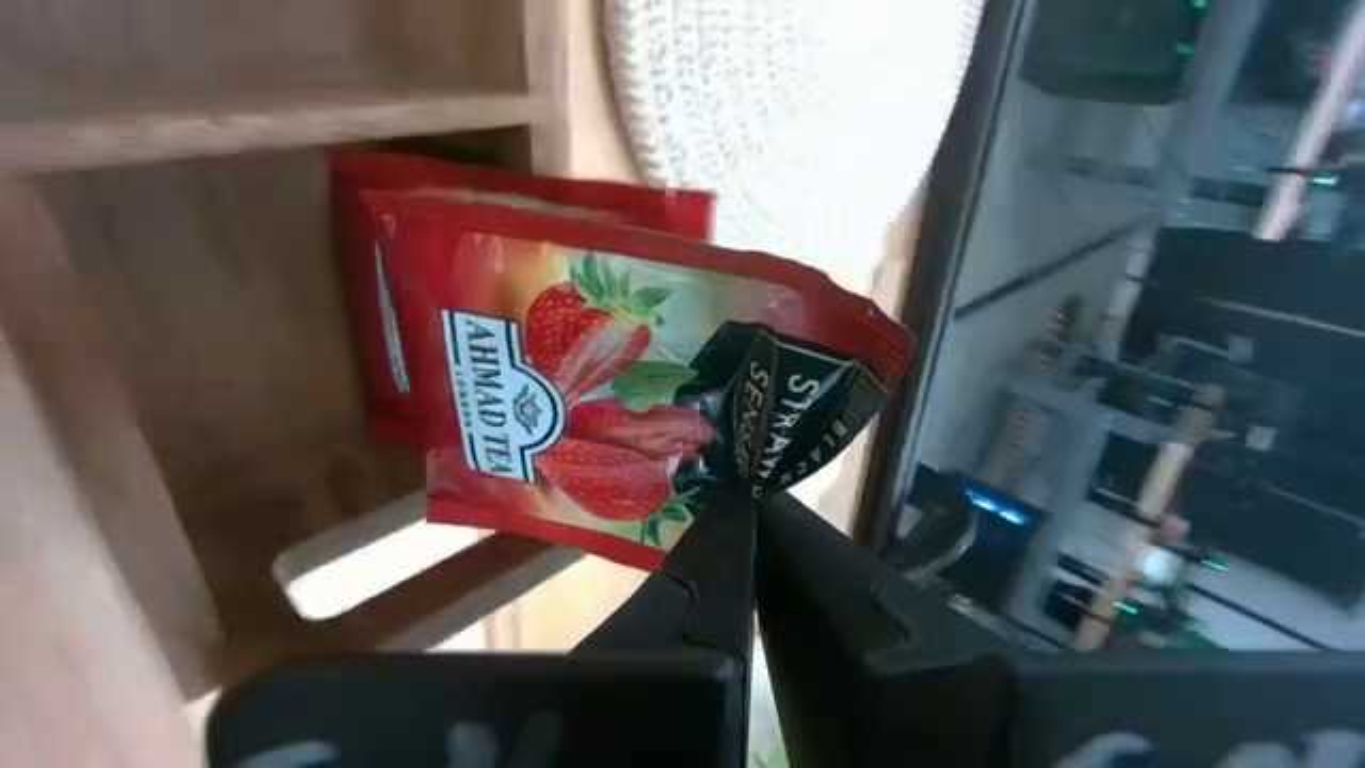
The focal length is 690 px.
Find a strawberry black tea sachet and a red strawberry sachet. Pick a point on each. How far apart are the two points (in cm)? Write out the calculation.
Strawberry black tea sachet: at (651, 365), depth ≈ 10.1 cm
Red strawberry sachet: at (655, 210), depth ≈ 10.6 cm
Difference in the image plane ≈ 2.4 cm
Depth difference = 10.6 - 10.1 = 0.5 cm
Total distance = √(difference in the image plane² + depth difference²) = √(2.4² + 0.5²) = 2.5 cm
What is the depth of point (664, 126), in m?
0.19
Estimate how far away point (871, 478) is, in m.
0.41
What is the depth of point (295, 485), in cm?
14.3
